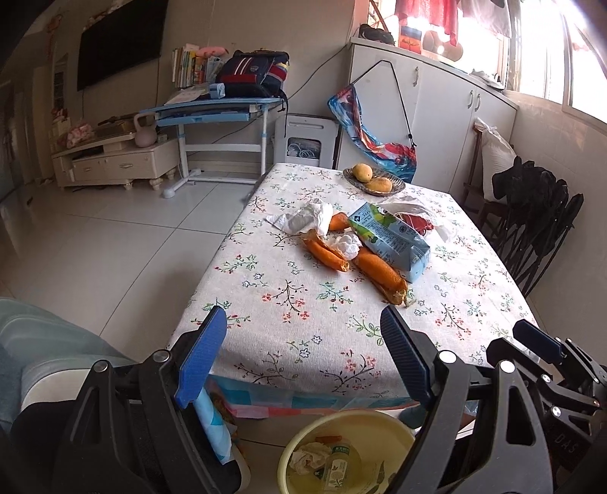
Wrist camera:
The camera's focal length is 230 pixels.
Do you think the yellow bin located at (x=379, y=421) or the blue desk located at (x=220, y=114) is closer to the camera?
the yellow bin

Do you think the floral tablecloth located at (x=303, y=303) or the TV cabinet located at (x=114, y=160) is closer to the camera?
the floral tablecloth

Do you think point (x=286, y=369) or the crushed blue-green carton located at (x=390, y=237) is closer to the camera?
point (x=286, y=369)

